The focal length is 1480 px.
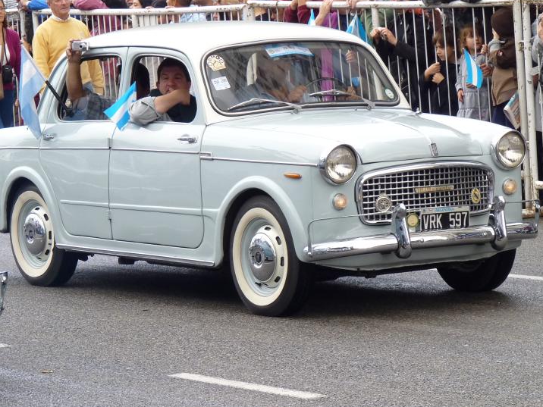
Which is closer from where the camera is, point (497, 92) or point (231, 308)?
point (231, 308)

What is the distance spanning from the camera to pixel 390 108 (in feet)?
32.1

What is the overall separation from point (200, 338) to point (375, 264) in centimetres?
109

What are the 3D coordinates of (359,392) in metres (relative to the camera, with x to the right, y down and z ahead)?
(0.41, 0.87, 6.88)

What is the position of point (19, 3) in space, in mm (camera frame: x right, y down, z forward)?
(-3041, -2415, 17948)

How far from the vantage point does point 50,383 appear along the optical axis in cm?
739

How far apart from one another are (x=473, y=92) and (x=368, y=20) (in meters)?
1.23

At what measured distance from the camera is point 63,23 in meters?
14.1

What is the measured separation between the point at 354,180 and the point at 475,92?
4789 millimetres

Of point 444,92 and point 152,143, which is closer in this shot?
point 152,143

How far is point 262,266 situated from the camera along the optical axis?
8.79m

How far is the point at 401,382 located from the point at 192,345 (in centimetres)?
154

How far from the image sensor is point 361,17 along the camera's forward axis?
1355cm

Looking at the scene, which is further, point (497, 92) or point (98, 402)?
point (497, 92)

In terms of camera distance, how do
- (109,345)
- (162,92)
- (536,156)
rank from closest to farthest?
(109,345), (162,92), (536,156)

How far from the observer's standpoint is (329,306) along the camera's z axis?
9.18m

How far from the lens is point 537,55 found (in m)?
12.6

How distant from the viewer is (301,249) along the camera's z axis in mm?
8431

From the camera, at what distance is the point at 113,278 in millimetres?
10799

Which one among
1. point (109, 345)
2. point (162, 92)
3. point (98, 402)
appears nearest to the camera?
point (98, 402)

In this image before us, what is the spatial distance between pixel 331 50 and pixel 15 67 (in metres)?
7.17

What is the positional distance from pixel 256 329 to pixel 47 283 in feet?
8.22

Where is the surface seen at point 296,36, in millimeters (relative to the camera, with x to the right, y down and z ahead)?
(166, -1092, 9706)
